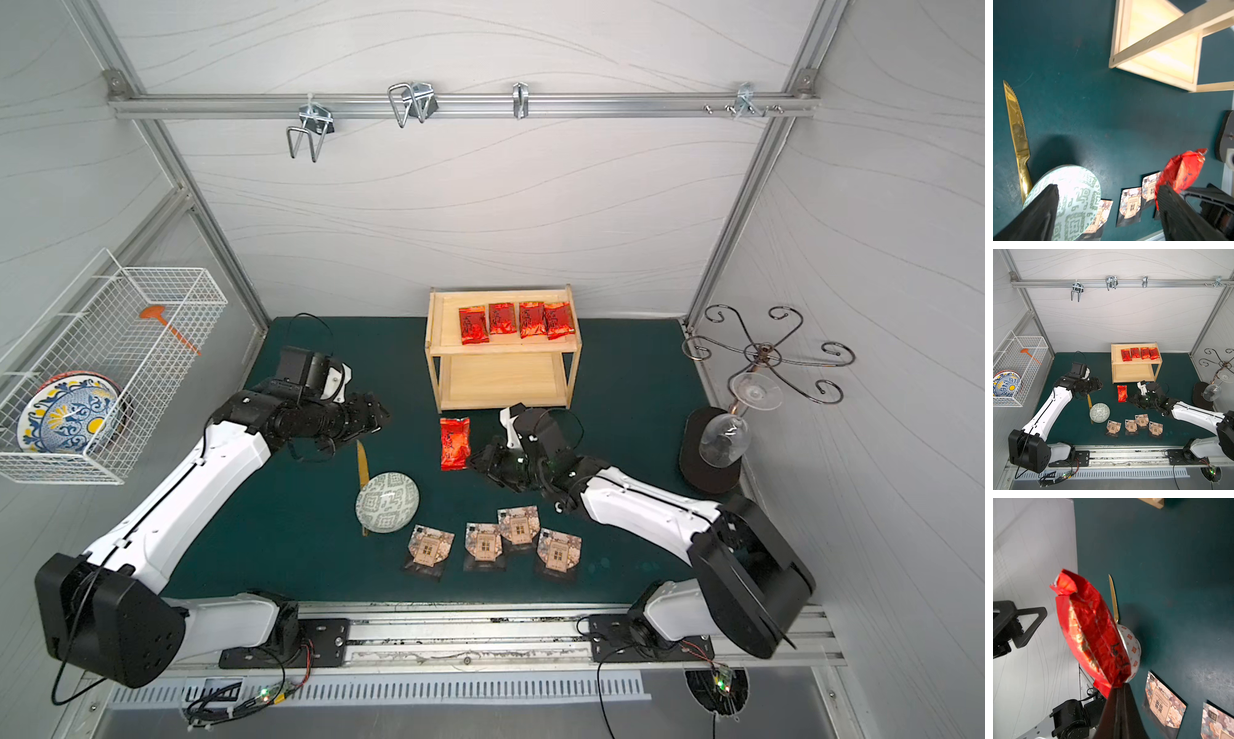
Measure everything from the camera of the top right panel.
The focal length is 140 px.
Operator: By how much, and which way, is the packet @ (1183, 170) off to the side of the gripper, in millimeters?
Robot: Estimate: 96 mm to the right.
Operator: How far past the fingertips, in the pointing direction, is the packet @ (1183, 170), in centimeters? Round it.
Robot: Roughly 6 cm ahead of the tips.
